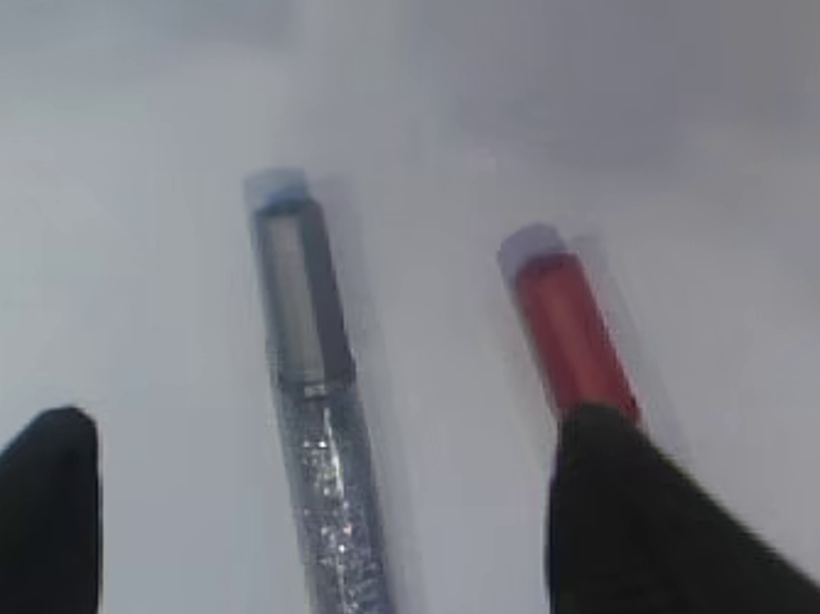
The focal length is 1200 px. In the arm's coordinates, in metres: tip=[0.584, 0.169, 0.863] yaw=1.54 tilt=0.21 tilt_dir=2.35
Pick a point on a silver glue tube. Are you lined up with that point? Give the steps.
Silver glue tube: at (335, 507)
Spot straight below the gripper: (242, 239)
Gap right in the image ≈ 0.017 m
Gap up in the image ≈ -0.050 m
Image right, in the arm's axes = (cos(yaw), sin(yaw)) = (cos(1.54), sin(1.54)) = (0.031, 1.000)
Image up, in the arm's axes = (-sin(yaw), cos(yaw)) = (-1.000, 0.031)
Move = gap right × image right + gap up × image up = 0.017 × (0.031, 1.000) + (-0.050) × (-1.000, 0.031) = (0.051, 0.015) m
Goal = tip + move = (0.584, 0.169) + (0.051, 0.015) = (0.635, 0.184) m
Length of the move = √(0.051² + 0.015²) = 0.053 m
Lined up (within 0.02 m)? 0.053 ≥ 0.02, so no
